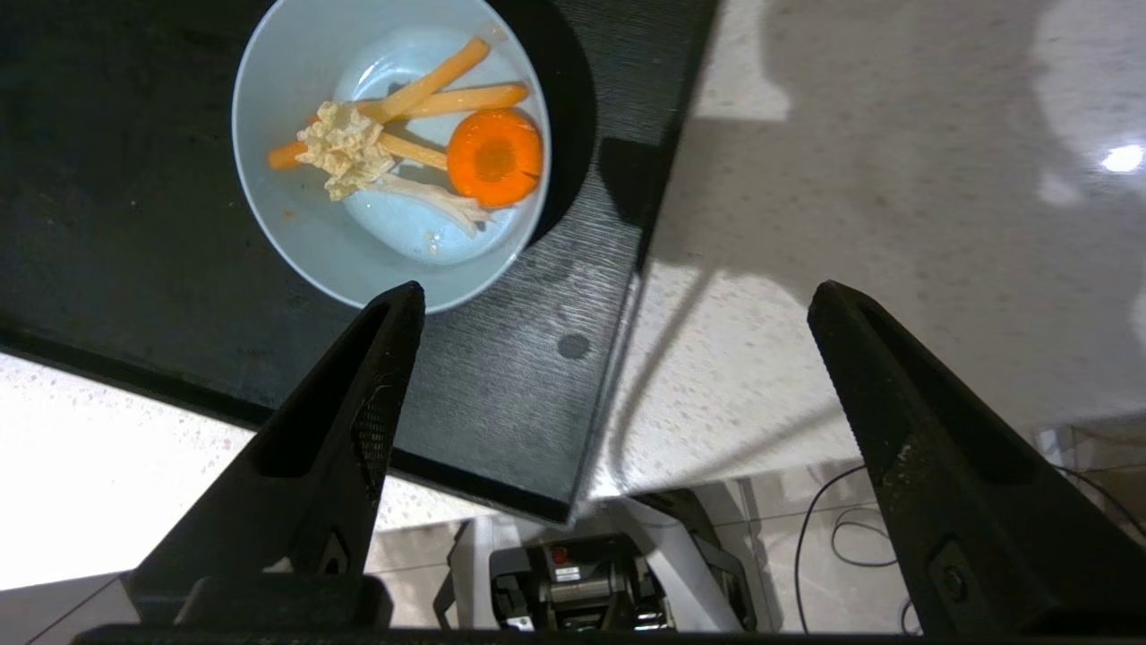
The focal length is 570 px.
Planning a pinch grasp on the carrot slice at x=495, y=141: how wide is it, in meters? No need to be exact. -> About 0.04 meters.
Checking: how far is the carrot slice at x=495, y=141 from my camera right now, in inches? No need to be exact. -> Somewhere near 9 inches.
